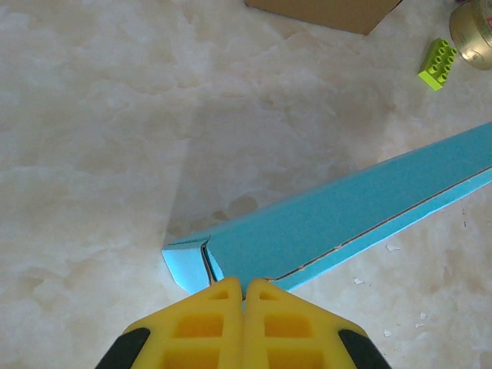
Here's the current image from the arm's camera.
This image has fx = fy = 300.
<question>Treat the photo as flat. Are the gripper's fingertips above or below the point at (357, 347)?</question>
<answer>Above.</answer>
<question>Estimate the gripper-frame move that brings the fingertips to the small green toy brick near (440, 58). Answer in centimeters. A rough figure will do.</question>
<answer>Right 24 cm, up 5 cm and forward 32 cm.</answer>
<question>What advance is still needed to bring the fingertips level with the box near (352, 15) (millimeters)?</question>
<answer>287 mm.</answer>
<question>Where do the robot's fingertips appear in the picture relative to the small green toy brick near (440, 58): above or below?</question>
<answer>Below.</answer>
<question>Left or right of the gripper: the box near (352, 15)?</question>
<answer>Right.</answer>
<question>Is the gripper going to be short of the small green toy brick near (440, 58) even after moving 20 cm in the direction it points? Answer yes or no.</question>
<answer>Yes.</answer>
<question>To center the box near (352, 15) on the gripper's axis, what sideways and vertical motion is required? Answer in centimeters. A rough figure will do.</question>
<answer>Right 11 cm and up 10 cm.</answer>
